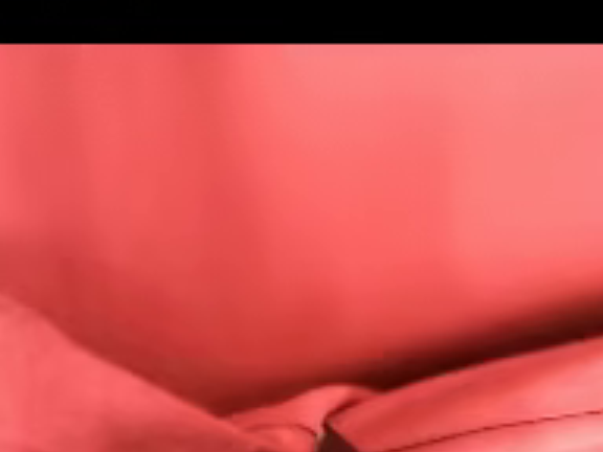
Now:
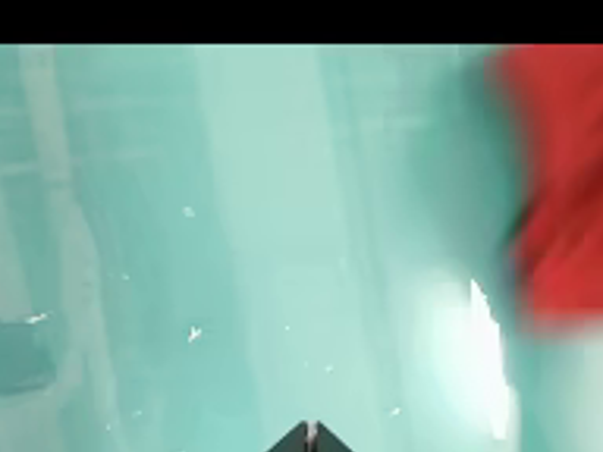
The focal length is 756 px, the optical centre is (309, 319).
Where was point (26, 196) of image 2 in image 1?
out of view
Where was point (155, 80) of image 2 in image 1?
out of view
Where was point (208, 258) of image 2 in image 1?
out of view
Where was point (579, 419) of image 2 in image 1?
out of view
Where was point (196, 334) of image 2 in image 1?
out of view
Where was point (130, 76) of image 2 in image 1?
out of view
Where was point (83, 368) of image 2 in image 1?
out of view
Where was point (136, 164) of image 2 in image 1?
out of view
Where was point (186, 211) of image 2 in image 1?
out of view
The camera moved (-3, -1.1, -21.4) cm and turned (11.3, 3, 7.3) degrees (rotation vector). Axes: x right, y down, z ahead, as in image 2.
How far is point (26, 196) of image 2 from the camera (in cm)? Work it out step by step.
Match in image 1: out of view, so can't triangulate
Depth ≈ 34.0 cm
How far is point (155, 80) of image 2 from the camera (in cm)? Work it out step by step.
Match in image 1: out of view, so can't triangulate
Depth ≈ 36.4 cm
